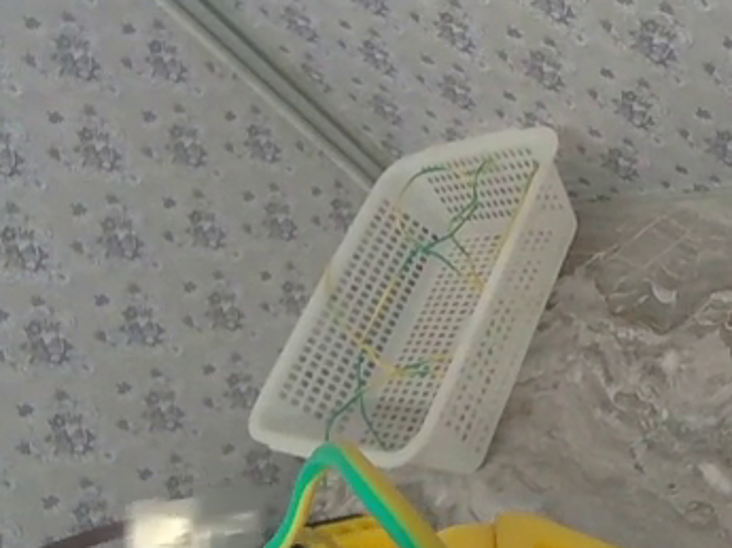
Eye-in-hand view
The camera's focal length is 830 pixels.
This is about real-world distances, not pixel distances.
Distance (the spot at pixel column 332, row 332, the spot at pixel column 236, row 219): 0.157m
the spot at pixel column 332, row 332 depth value: 0.892m
sensor-to-spot at pixel column 643, row 100 distance: 0.678m
distance from camera to the spot at pixel column 684, row 338: 0.638m
d(the spot at pixel column 323, row 28, the spot at pixel column 684, row 338): 0.454m
estimated depth of the spot at pixel column 323, row 28: 0.821m
